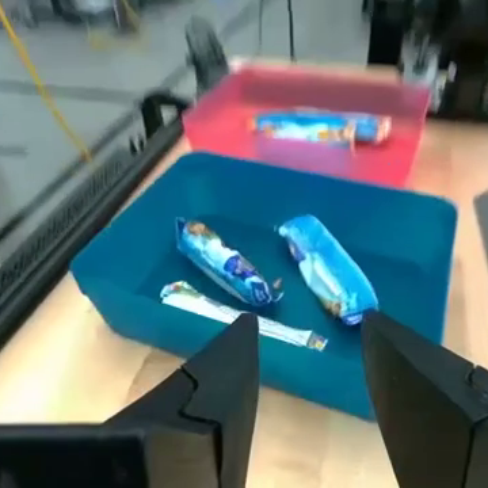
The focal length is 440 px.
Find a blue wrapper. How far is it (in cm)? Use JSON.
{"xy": [336, 279], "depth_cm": 35.5}
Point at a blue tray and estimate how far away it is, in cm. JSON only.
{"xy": [391, 225], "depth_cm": 38.4}
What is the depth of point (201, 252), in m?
0.377
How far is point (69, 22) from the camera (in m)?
3.538
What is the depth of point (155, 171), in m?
0.528
